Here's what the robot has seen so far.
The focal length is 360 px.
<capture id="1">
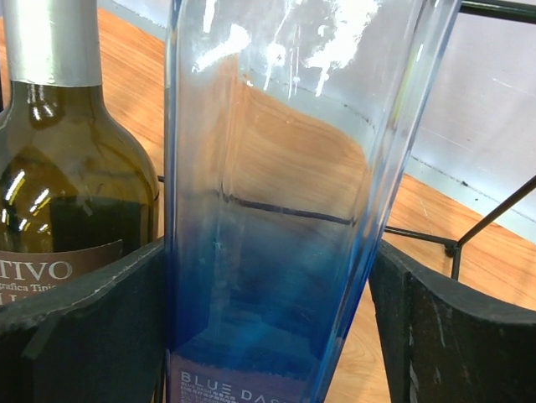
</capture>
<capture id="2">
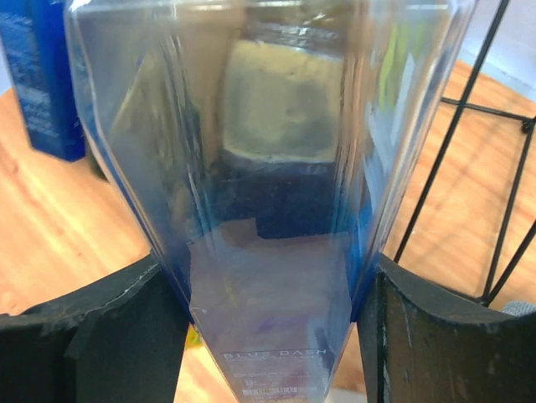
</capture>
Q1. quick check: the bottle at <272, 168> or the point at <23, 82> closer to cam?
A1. bottle at <272, 168>

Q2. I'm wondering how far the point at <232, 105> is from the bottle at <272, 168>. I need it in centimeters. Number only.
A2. 1.5

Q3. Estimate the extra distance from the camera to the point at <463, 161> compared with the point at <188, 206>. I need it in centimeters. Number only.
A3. 28.1

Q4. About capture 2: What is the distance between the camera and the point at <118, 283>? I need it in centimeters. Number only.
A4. 9.4

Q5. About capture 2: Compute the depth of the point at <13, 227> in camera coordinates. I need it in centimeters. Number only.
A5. 42.3

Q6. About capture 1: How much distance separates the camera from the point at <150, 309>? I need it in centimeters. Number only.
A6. 11.4

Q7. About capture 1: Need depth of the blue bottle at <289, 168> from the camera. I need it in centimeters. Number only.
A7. 9.3

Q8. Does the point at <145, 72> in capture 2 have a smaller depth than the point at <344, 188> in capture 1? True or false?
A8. True

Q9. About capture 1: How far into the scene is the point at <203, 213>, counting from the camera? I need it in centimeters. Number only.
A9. 9.8

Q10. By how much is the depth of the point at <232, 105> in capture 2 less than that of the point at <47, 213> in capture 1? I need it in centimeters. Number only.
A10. 6.4

